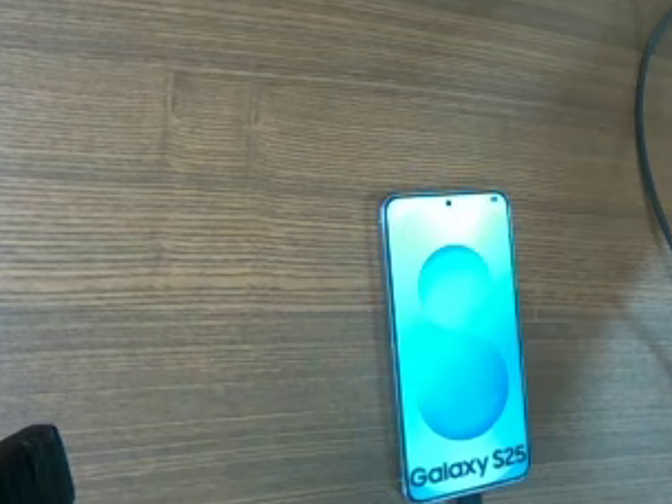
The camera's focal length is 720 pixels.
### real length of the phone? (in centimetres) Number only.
14.5

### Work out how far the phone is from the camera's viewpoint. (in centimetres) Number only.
35.4

